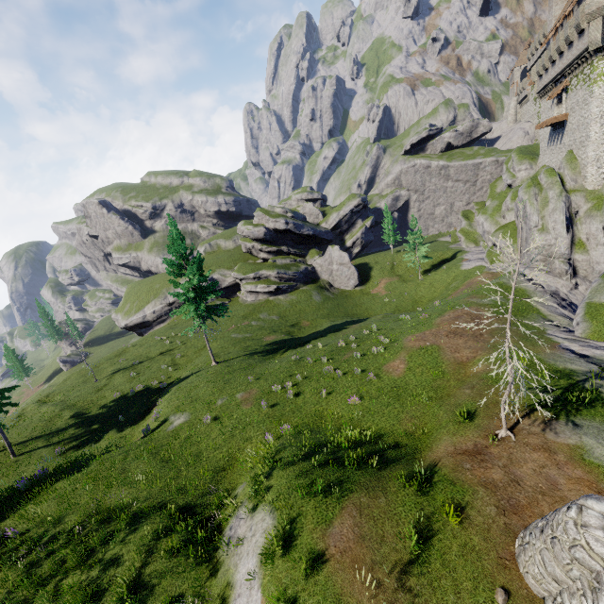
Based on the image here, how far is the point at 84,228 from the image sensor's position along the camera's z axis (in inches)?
2972

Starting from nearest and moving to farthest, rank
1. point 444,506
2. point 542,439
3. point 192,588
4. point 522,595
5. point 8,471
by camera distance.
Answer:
point 522,595
point 444,506
point 192,588
point 542,439
point 8,471

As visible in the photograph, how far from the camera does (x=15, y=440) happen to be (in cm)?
2778

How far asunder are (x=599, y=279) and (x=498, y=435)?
1912 centimetres

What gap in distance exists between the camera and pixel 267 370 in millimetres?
27281

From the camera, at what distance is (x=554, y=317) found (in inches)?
931

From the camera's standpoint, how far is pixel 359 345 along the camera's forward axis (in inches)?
1107

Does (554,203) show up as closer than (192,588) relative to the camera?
No

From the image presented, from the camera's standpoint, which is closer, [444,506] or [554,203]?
[444,506]

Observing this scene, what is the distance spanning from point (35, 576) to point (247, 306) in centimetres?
4093

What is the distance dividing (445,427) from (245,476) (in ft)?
31.9

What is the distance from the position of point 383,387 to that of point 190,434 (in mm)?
13339

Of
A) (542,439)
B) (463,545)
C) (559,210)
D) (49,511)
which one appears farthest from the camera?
(559,210)

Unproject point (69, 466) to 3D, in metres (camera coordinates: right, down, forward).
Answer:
(-14.56, 10.31, 18.91)

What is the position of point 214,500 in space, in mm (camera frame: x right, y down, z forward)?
(-4363, 9929, 15094)

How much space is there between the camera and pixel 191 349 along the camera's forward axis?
3981cm

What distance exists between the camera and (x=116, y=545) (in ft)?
43.5

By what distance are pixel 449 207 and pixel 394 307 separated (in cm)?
3484

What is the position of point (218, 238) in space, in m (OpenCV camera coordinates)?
(-19.07, -14.54, 68.94)

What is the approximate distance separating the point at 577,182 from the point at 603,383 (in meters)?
26.1

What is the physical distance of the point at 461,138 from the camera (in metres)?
67.9

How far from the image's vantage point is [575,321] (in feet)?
69.1

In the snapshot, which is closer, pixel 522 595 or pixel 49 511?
pixel 522 595
